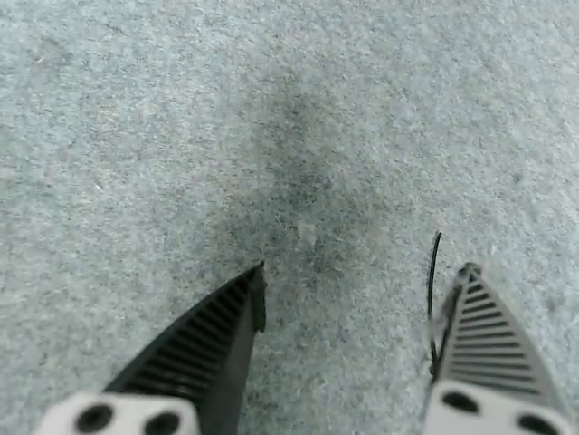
Prompt: What's the distance between the spot at (443, 217) and the spot at (276, 202) in centimeters?
Response: Roughly 9.9 centimetres

Prompt: What's the distance between the spot at (275, 245) and the spot at (352, 317) in centimeters?
Response: Roughly 5.0 centimetres

Prompt: What's the distance between the spot at (280, 122) and the spot at (5, 109) in centimeters?
Response: Roughly 13.4 centimetres

Prompt: Identify whichever of the spot at (500, 374) and the spot at (280, 122) lies farther from the camera.
Response: The spot at (280, 122)

Prompt: the depth at the spot at (276, 202) in centimeters?
Response: Roughly 20.8 centimetres

Prompt: How far from the camera would you say the spot at (352, 317) is in centimeters?
Response: Roughly 19.4 centimetres

